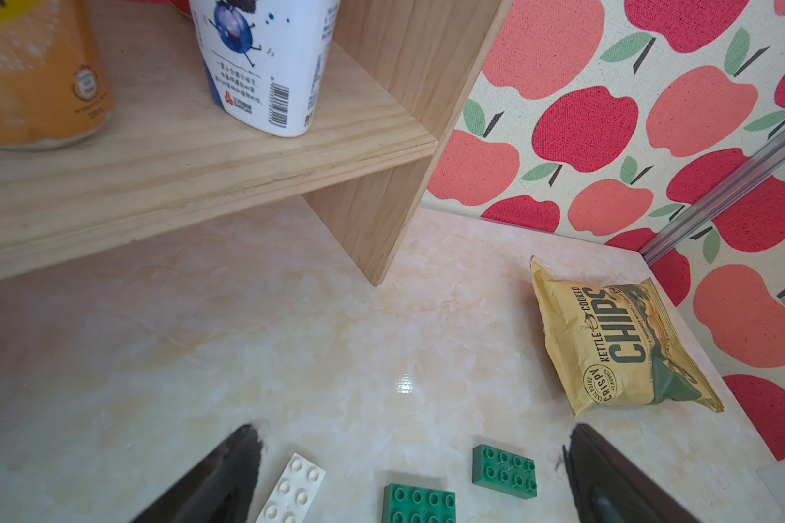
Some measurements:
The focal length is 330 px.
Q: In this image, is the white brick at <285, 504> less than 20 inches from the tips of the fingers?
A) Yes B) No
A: A)
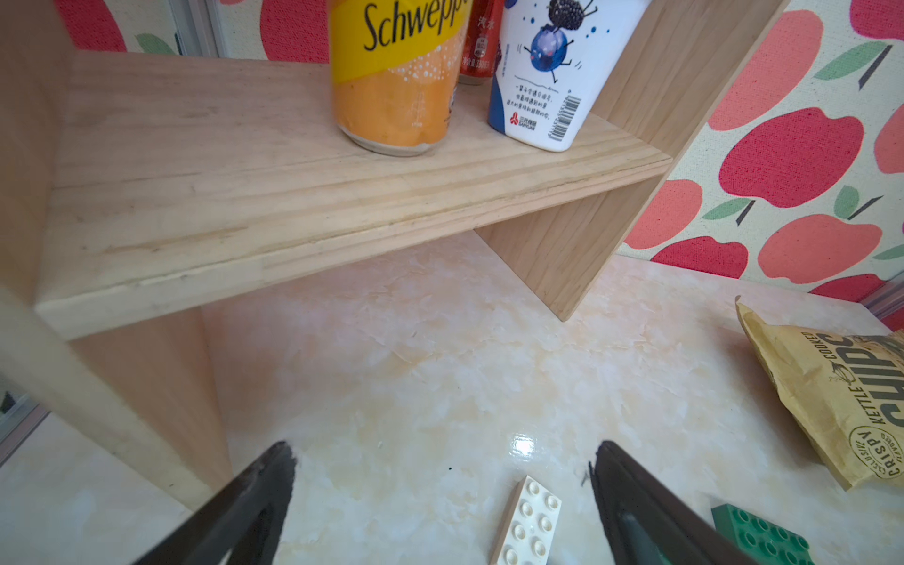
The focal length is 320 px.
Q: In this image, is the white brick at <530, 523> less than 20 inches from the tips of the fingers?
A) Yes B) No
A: A)
